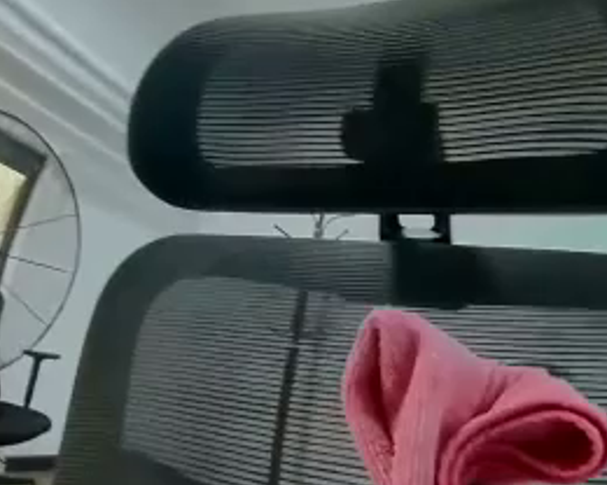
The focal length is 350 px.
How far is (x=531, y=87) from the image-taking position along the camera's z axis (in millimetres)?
165

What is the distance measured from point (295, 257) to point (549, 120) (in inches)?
8.10

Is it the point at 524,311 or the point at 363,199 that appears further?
the point at 363,199

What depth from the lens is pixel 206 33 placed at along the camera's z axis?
0.274 metres

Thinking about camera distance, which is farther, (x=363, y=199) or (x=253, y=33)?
(x=253, y=33)

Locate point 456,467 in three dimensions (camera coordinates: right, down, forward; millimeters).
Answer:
(34, 55, 68)

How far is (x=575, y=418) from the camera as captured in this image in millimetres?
66

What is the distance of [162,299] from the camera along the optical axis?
1.079ft

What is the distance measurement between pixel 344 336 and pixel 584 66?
0.215m

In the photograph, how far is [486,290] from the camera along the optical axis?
20.0cm

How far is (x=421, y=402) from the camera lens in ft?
0.259

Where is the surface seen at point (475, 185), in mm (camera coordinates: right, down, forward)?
(94, -36, 185)

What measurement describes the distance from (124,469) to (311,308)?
193mm

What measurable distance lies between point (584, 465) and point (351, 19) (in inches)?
12.40

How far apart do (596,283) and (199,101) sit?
298 millimetres

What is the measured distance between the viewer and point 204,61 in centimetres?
27.2

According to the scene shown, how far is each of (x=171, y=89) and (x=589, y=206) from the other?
0.282 m

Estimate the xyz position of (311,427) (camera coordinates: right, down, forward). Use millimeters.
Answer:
(-1, 110, 199)

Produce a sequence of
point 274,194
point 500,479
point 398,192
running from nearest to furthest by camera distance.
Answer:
point 500,479
point 398,192
point 274,194

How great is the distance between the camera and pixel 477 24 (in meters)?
0.204

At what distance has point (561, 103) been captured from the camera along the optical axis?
0.494 feet

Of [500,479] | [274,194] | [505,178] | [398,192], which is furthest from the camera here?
[274,194]

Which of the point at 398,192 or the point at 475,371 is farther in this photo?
the point at 398,192
